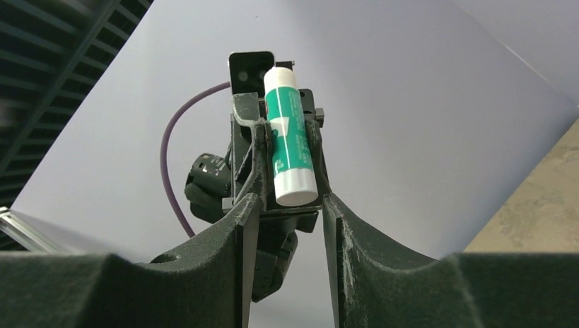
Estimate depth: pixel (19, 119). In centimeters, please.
207.5
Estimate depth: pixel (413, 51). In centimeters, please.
68.8
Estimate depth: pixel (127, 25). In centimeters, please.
236.7
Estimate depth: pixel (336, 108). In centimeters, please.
71.4
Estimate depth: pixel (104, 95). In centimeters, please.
75.0
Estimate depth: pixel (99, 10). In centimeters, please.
206.2
